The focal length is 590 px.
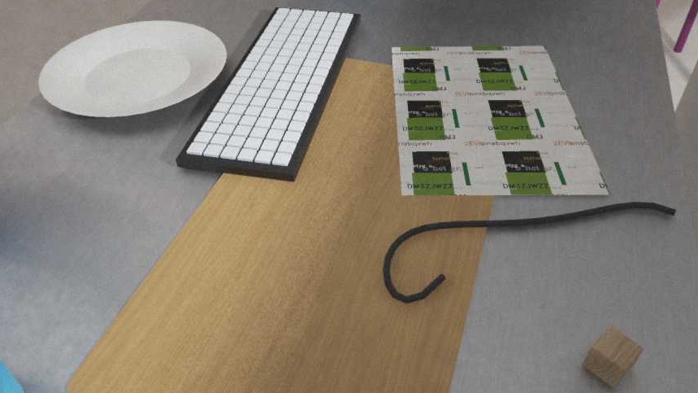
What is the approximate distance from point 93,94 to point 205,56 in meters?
0.15

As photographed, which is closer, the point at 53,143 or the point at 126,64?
the point at 53,143

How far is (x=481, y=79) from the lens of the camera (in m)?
0.74

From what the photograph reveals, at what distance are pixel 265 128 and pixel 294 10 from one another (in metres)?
0.28

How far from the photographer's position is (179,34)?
820 mm

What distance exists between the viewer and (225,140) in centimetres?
63.6

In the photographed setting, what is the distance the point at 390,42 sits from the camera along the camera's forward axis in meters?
0.82

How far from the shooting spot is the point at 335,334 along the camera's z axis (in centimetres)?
47.5

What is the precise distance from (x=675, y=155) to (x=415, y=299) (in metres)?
0.35

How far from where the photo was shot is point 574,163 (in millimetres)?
622

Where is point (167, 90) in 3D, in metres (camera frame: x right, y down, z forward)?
(-0.227, -0.132, 0.735)

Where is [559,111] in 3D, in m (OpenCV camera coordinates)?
(0.249, -0.100, 0.691)

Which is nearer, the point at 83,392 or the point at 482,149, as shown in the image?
the point at 83,392

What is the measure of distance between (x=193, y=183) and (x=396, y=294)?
0.25 metres

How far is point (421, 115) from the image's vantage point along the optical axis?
69.1cm

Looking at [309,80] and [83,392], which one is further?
[309,80]

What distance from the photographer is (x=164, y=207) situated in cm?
58.9
